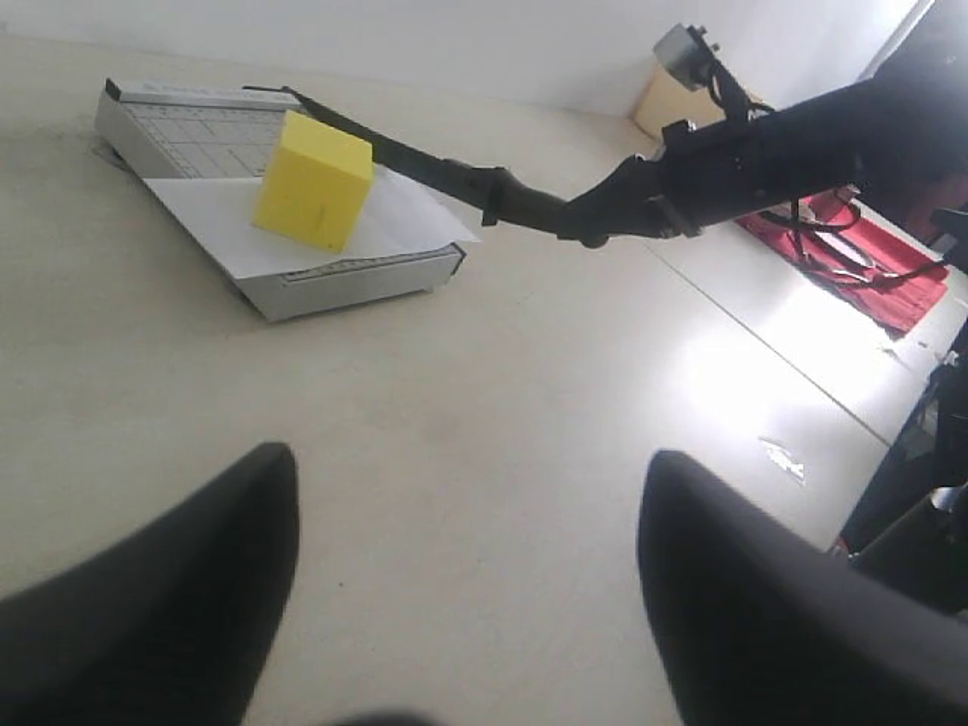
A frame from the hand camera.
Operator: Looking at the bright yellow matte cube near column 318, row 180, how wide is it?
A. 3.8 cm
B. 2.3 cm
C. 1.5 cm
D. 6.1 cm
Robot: D
